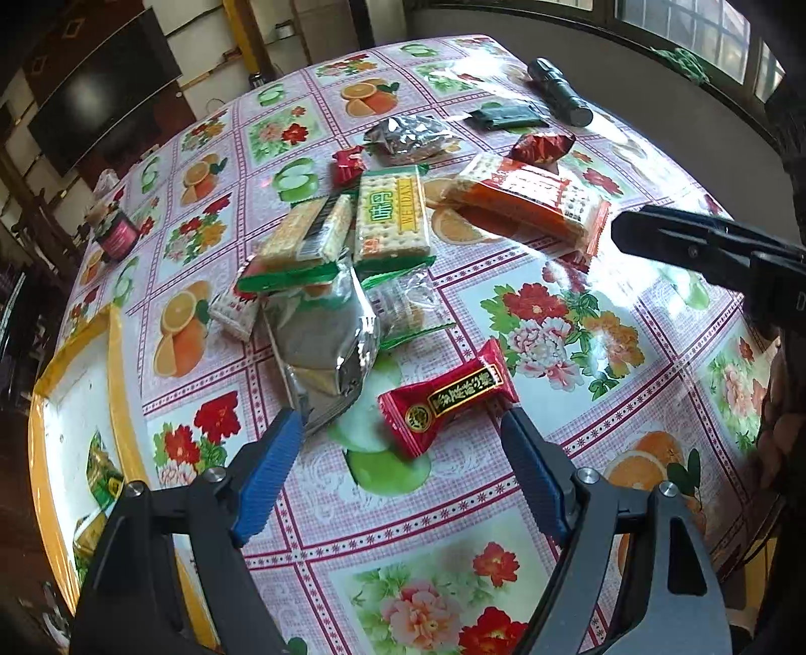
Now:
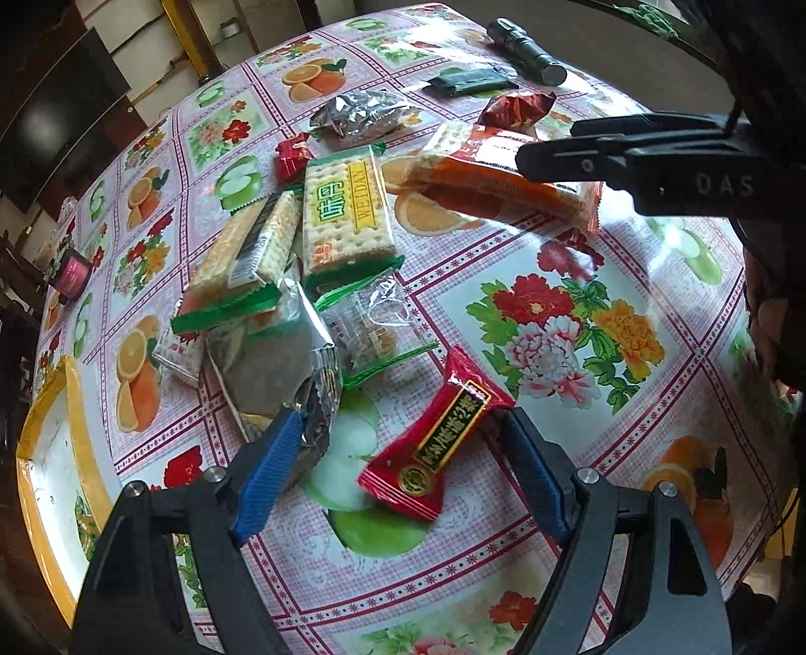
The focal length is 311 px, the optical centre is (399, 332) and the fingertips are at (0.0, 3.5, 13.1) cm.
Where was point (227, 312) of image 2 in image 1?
[292, 279]
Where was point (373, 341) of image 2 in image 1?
[407, 314]
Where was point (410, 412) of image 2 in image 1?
[426, 375]
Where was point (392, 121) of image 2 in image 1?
[435, 147]
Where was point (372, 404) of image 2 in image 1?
[397, 366]
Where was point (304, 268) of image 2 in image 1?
[355, 256]
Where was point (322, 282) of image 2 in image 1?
[368, 268]
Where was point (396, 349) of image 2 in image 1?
[423, 324]
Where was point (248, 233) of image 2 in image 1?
[312, 221]
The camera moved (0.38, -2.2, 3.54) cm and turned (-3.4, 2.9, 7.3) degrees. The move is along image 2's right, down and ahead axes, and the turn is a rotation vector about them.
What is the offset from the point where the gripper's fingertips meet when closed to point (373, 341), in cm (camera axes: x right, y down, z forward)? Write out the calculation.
Same point in image 1: (407, 314)
Lens distortion: small
Without the rotation = (407, 314) rotated by (3.4, -2.9, -7.3) degrees = (388, 296)
Parallax in y = 296 - 341 = -45 px
Pixels from centre = 296 - 332 = -36 px
Depth = (focal length * move down - pixels from centre * move ahead) / parallax = (311 * (-2.2) - (-36) * 3.54) / (-45) = (-684.2 - (-127.44)) / (-45) = -556.76 / (-45) = 12.4 cm
Right of the camera = (x - centre x) * depth / focal length = (373 - 399) * 12.4 / 311 = -1.0 cm
Down from the camera = (y - centre y) * depth / focal length = (341 - 332) * 12.4 / 311 = 0.4 cm
Offset = (right, down, depth) - fingertips = (-1.0, 0.4, 12.4) - (0.0, 3.5, 13.1) = (-1.0, -3.1, -0.7) cm
Would closing now pinch that exact spot? no
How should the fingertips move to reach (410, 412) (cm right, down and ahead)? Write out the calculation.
Same point in image 1: (426, 375)
Lens distortion: small
Without the rotation = (426, 375) rotated by (3.4, -2.9, -7.3) degrees = (414, 354)
Parallax in y = 354 - 412 = -58 px
Pixels from centre = 354 - 332 = 22 px
Depth = (focal length * move down - pixels from centre * move ahead) / parallax = (311 * (-2.2) - 22 * 3.54) / (-58) = (-684.2 - 77.88) / (-58) = -762.08 / (-58) = 13.1 cm
Right of the camera = (x - centre x) * depth / focal length = (410 - 399) * 13.1 / 311 = 0.5 cm
Down from the camera = (y - centre y) * depth / focal length = (412 - 332) * 13.1 / 311 = 3.4 cm
Offset = (right, down, depth) - fingertips = (0.5, 3.4, 13.1) - (0.0, 3.5, 13.1) = (0.5, -0.1, 0.0) cm
Would closing now pinch that exact spot? yes
